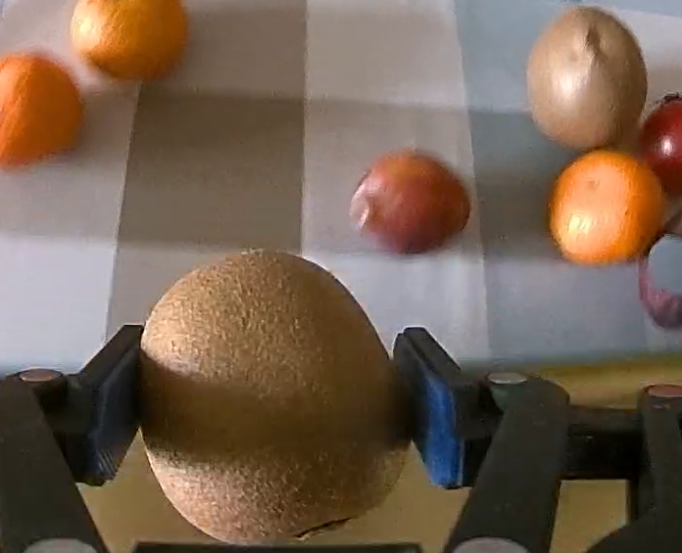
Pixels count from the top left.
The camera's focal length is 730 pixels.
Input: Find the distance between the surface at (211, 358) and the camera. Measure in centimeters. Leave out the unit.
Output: 12.5
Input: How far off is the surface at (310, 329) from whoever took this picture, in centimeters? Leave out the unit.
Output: 12.9
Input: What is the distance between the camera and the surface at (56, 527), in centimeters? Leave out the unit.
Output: 6.7
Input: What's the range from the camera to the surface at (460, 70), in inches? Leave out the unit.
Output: 11.2
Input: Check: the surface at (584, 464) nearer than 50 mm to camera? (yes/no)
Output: no
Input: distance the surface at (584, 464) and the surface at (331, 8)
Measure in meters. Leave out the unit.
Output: 0.236
